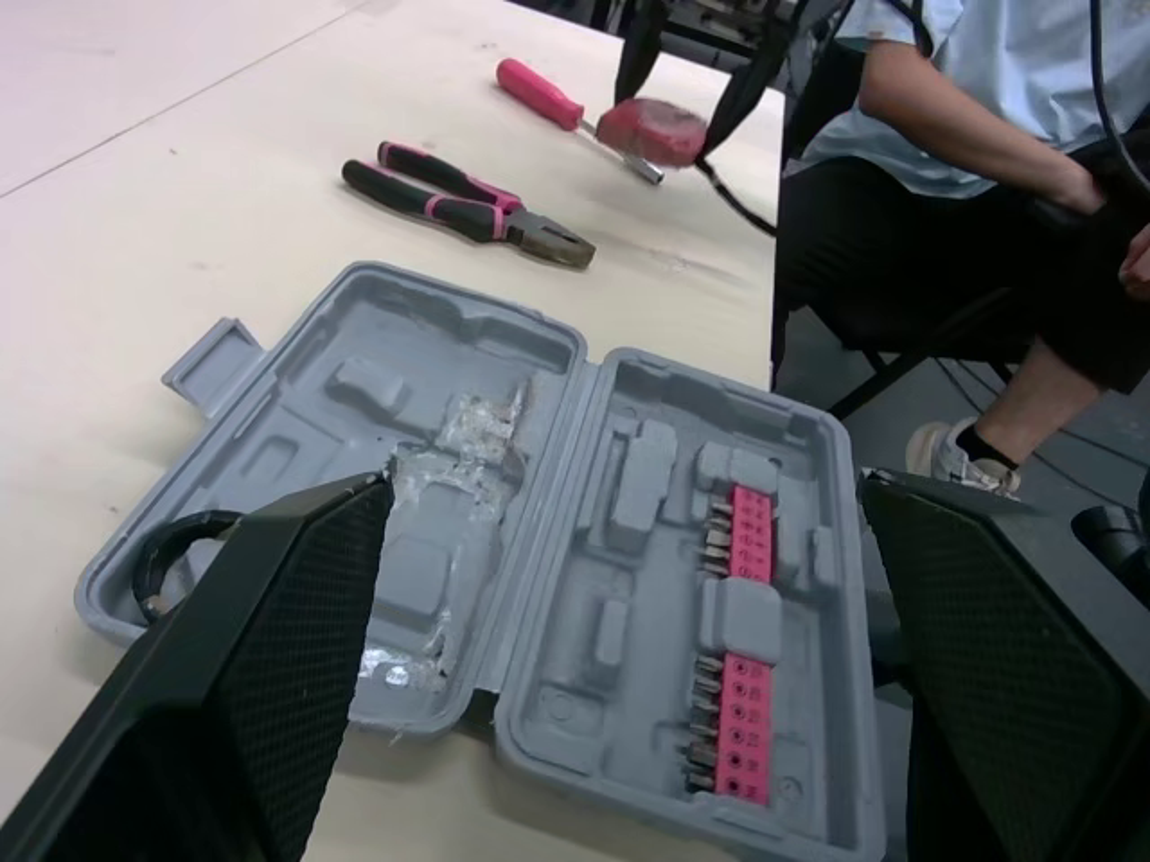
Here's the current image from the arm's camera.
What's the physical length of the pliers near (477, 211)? ~154 mm
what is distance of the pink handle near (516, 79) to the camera ~567 mm
